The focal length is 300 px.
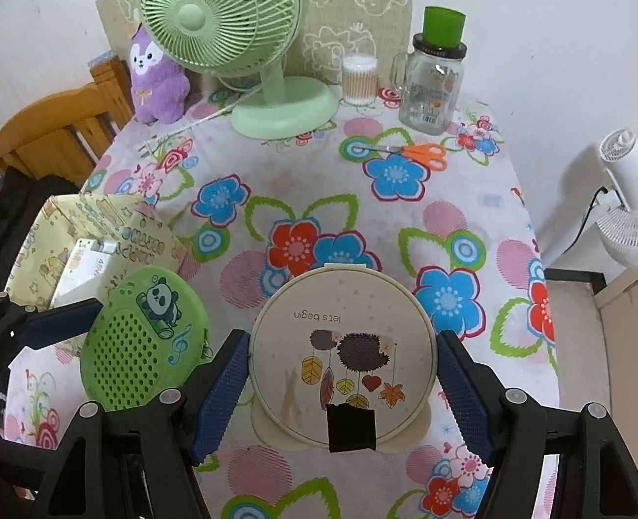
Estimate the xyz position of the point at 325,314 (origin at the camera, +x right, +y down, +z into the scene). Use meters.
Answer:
(0.002, 0.021, 0.116)

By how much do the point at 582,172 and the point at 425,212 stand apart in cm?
58.1

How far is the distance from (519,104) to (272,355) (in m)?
0.617

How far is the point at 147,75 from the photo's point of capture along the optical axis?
388mm

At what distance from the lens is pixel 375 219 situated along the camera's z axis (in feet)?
1.070

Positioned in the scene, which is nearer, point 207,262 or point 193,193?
point 207,262

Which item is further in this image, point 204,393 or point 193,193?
point 193,193

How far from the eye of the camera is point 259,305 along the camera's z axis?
0.286m

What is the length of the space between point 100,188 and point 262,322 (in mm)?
473

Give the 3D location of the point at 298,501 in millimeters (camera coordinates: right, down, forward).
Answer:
(-22, 202, 195)

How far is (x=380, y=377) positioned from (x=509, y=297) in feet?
0.781

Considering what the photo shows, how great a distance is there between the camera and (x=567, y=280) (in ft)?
3.215

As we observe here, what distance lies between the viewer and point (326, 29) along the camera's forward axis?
397mm

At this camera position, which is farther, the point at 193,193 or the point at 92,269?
the point at 193,193

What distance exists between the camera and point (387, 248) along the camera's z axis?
0.308 meters

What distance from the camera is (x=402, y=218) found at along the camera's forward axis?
324mm

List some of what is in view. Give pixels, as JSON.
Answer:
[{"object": "round cream mirror", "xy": [340, 358]}]

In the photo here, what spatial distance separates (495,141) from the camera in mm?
385
